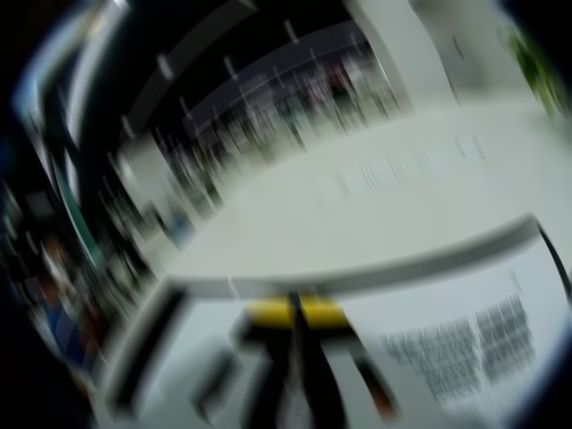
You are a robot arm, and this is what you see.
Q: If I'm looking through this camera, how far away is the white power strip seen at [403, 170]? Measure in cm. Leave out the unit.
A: 22
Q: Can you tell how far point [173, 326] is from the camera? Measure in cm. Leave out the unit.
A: 18
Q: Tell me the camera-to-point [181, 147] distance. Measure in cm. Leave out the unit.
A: 486
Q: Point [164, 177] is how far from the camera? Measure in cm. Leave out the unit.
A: 382
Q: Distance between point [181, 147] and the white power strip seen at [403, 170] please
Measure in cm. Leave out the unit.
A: 627
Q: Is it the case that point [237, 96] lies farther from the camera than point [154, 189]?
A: Yes.
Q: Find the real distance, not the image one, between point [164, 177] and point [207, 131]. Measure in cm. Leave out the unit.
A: 215
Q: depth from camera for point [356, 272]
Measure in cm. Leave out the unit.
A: 14
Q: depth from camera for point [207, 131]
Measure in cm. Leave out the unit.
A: 503
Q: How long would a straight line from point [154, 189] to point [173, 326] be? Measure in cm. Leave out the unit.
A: 466
